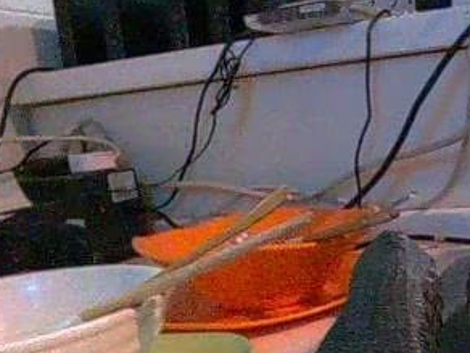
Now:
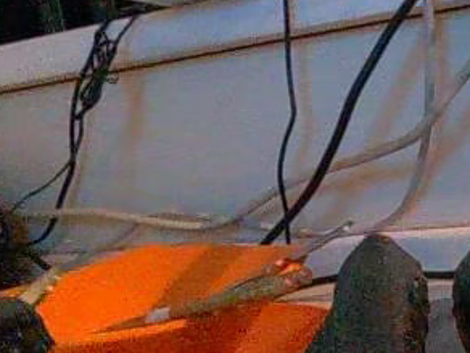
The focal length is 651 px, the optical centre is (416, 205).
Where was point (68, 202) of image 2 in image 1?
[187, 176]
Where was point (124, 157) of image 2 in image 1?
[235, 143]
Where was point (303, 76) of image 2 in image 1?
[377, 86]
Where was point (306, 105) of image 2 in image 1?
[378, 110]
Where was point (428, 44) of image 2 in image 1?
out of view
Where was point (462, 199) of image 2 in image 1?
out of view
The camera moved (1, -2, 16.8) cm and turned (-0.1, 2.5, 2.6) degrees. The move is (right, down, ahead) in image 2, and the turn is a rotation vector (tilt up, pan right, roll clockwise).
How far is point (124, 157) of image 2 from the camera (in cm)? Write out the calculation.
In image 1: (235, 143)
Lens distortion: small
Corrected for the turn = (235, 143) rotated by (0.1, -2.5, -2.6) degrees = (201, 150)
Disparity in x = 201 − 124 = 77 px
Pixels from centre = 201 − 416 = -215 px
Depth = (focal length × move right − pixels from centre × move ahead) ÷ disparity = (651 × 1 − (-215) × 16.8) ÷ 77 = (651 − (-3612)) ÷ 77 = 4263 ÷ 77 = 55.4 cm
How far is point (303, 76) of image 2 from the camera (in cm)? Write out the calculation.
In image 1: (377, 86)
Lens distortion: small
Corrected for the turn = (377, 86) rotated by (0.1, -2.5, -2.6) degrees = (343, 87)
Disparity in x = 343 − 303 = 40 px
Pixels from centre = 343 − 416 = -73 px
Depth = (focal length × move right − pixels from centre × move ahead) ÷ disparity = (651 × 1 − (-73) × 16.8) ÷ 40 = (651 − (-1226.4)) ÷ 40 = 1877.4 ÷ 40 = 46.9 cm
